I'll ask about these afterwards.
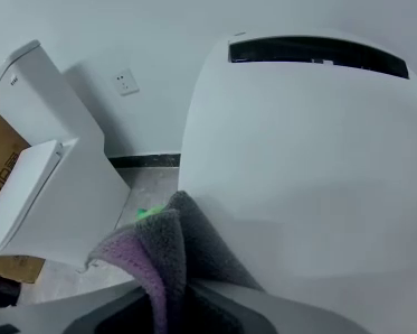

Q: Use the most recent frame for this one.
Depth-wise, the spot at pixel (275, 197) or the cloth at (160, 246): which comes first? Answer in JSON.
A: {"estimate": "cloth at (160, 246)"}
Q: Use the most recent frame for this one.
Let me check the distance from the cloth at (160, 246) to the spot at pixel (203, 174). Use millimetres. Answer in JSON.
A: {"estimate_mm": 86}
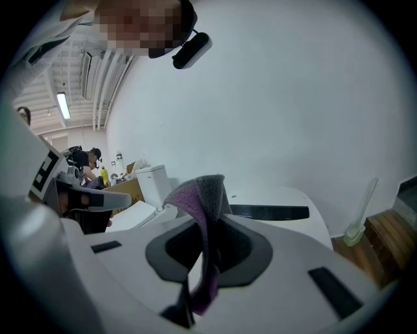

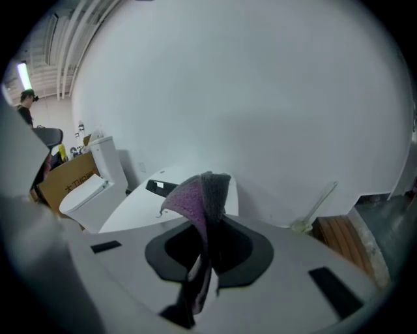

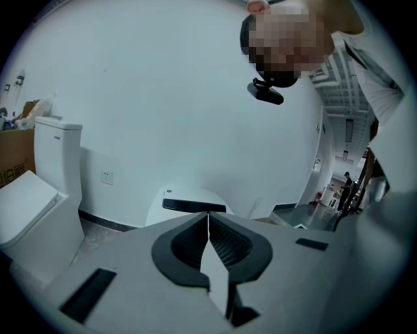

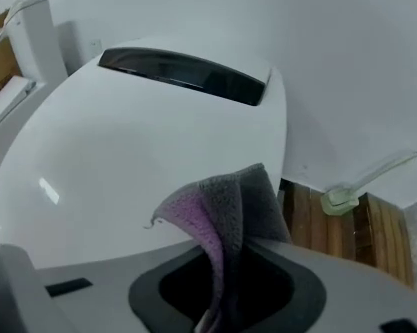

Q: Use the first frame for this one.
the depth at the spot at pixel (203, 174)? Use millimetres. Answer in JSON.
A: {"estimate_mm": 159}
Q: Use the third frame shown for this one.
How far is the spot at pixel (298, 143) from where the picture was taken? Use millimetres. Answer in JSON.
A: {"estimate_mm": 297}
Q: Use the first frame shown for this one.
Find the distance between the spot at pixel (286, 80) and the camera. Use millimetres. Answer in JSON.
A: {"estimate_mm": 200}
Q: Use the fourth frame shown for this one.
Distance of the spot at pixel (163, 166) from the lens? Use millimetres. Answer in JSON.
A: {"estimate_mm": 513}
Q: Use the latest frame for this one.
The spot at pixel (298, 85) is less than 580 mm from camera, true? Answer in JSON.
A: {"estimate": true}
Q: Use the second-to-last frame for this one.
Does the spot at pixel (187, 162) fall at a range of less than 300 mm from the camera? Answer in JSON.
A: {"estimate": false}
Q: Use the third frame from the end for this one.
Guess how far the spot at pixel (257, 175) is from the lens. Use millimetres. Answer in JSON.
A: {"estimate_mm": 407}
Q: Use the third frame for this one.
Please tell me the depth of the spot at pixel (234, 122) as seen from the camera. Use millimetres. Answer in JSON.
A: {"estimate_mm": 349}
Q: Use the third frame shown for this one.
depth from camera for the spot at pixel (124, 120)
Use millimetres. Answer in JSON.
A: {"estimate_mm": 532}
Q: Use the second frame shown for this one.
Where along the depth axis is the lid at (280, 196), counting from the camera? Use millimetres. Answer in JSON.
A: {"estimate_mm": 319}
